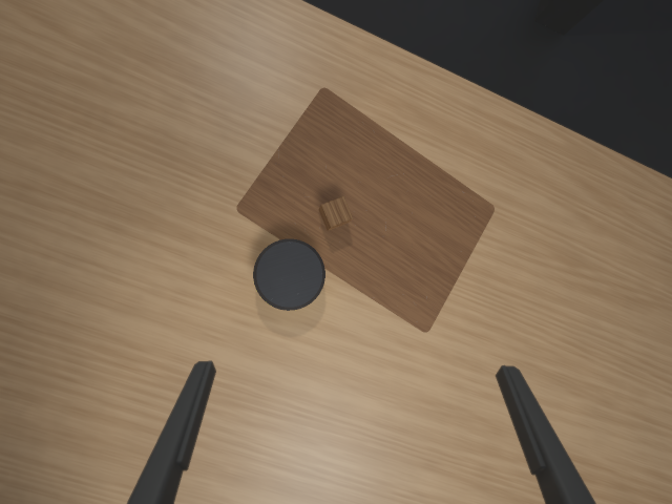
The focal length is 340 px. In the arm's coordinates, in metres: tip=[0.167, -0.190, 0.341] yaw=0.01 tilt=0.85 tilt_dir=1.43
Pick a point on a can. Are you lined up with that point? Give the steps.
Can: pixel (289, 274)
Spot straight below the gripper: (300, 312)
Error right in the picture ≈ -0.017 m
Error up in the picture ≈ 0.046 m
Picture right, in the arm's axes = (cos(yaw), sin(yaw)) = (cos(0.01), sin(0.01)) = (1.000, 0.010)
Picture up, in the arm's axes = (-sin(yaw), cos(yaw)) = (-0.010, 1.000)
Move = error right × picture right + error up × picture up = -0.017 × (1.000, 0.010) + 0.046 × (-0.010, 1.000) = (-0.017, 0.046) m
Target = tip + move = (0.167, -0.190) + (-0.017, 0.046) = (0.150, -0.144) m
Length of the move = √((-0.017)² + 0.046²) = 0.049 m
Lined up (within 0.02 m)? 0.049 ≥ 0.02, so no
